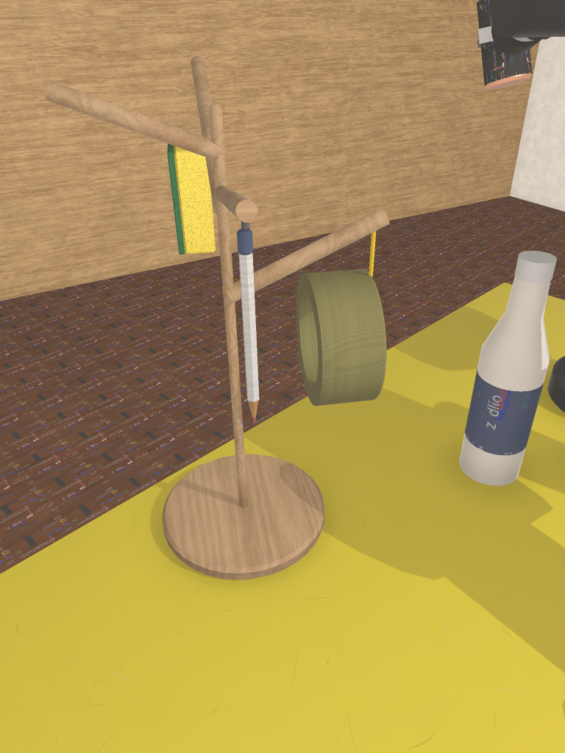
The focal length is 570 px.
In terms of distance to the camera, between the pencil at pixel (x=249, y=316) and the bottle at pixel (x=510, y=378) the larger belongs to the bottle.
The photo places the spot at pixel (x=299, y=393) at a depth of 2.19 meters.
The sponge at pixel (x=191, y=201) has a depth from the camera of 0.56 meters.
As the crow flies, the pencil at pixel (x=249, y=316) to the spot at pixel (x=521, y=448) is 0.39 meters.
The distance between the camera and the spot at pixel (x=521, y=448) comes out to 0.56 meters.
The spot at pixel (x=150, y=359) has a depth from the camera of 2.42 meters.
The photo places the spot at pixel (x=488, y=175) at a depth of 4.27 meters.
